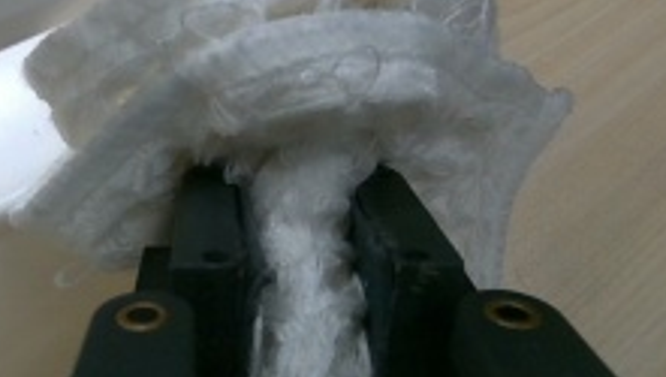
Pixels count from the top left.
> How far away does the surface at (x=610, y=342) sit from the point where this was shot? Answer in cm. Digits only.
18.0
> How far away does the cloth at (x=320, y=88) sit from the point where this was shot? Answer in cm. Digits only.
8.6
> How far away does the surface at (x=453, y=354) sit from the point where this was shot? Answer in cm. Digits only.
7.4
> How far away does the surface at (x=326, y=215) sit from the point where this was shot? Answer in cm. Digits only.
9.1
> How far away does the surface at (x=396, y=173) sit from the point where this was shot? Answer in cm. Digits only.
10.0
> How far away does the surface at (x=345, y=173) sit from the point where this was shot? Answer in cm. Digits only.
9.4
